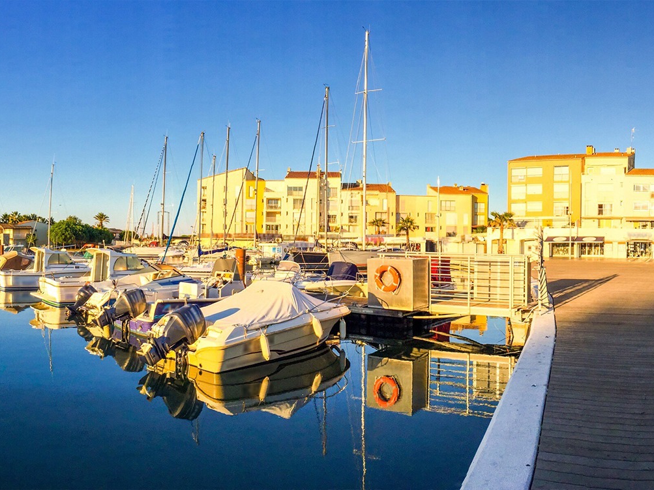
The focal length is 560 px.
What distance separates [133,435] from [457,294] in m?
11.8

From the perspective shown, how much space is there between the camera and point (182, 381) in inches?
512

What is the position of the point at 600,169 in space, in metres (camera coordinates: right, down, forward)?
(36.54, -10.04, 75.66)

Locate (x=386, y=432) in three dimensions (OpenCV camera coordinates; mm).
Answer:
(1022, 3215, 9607)

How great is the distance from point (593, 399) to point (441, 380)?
6.01m

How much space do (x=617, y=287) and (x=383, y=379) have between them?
12.8m

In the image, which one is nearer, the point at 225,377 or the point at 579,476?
the point at 579,476

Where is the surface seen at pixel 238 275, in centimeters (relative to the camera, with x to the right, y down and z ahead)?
(-327, 113, 2074)

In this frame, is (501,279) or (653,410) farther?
(501,279)

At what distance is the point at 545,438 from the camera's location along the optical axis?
5.90 meters

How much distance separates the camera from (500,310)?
16.0m

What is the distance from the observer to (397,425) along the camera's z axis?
9.93 meters

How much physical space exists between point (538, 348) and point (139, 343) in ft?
38.3

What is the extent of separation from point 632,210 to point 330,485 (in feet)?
243

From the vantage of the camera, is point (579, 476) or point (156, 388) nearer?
point (579, 476)

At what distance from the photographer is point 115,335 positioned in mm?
18290

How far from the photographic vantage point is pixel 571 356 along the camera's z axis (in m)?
9.69

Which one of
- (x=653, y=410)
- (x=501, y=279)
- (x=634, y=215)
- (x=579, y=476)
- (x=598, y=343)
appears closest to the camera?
(x=579, y=476)

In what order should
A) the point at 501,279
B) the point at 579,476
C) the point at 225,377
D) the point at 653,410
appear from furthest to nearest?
1. the point at 501,279
2. the point at 225,377
3. the point at 653,410
4. the point at 579,476

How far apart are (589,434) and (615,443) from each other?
292 millimetres

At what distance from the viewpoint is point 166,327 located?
13.0m

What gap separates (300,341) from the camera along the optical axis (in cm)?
1461

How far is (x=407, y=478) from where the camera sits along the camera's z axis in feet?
25.3
